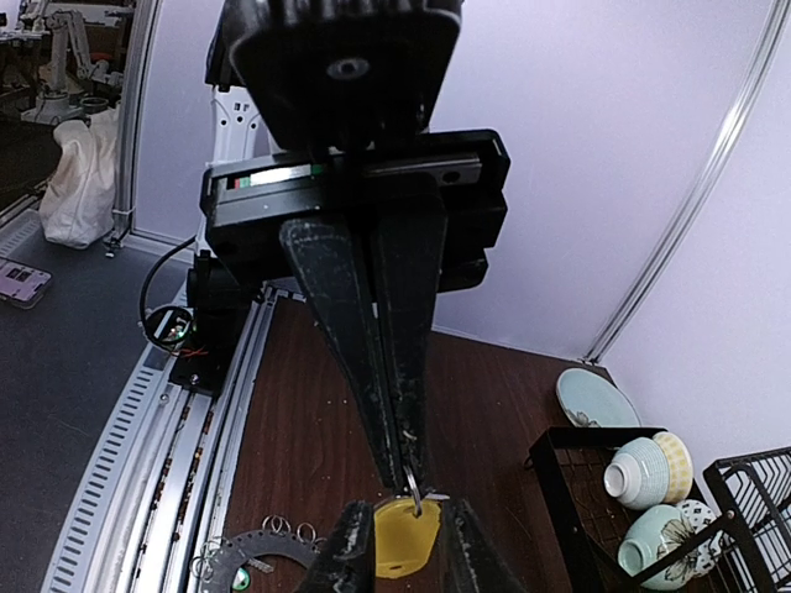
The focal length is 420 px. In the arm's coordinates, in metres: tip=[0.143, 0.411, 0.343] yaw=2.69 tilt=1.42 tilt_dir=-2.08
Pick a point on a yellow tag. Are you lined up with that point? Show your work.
Yellow tag: pixel (407, 545)
Going straight down, the gripper lands at: (386, 542)
Error right in the image ≈ 0.008 m
Error up in the image ≈ 0.003 m
Image right, in the arm's axes = (cos(yaw), sin(yaw)) = (cos(2.69), sin(2.69)) = (-0.900, 0.436)
Image up, in the arm's axes = (-sin(yaw), cos(yaw)) = (-0.436, -0.900)
Move = error right · image right + error up · image up = 0.008 · (-0.900, 0.436) + 0.003 · (-0.436, -0.900) = (-0.009, 0.001) m
New position = tip + move = (0.143, 0.411) + (-0.009, 0.001) = (0.134, 0.412) m
Length of the move = √((-0.009)² + 0.001²) = 0.009 m
Lined up (within 0.02 m)? 0.009 < 0.02, so yes
